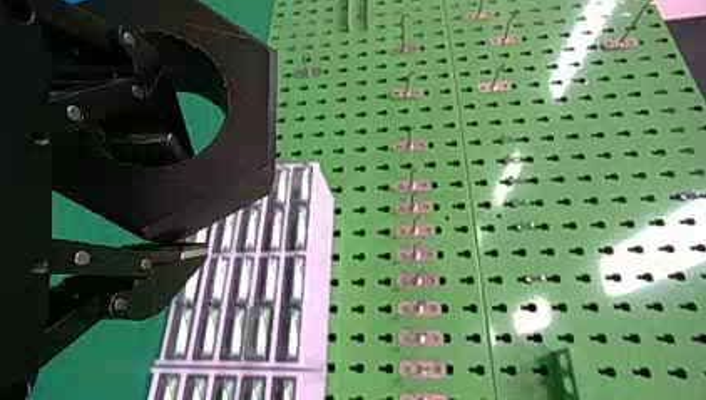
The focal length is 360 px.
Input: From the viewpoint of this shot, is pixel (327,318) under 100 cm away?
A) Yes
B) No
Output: A) Yes
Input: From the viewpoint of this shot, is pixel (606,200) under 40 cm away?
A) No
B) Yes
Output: A) No
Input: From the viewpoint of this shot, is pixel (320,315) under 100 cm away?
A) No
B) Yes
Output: B) Yes
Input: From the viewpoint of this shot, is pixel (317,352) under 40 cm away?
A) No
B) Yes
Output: A) No
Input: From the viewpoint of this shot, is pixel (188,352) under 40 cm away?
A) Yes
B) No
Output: B) No
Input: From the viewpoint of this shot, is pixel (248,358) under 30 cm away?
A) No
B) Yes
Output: A) No
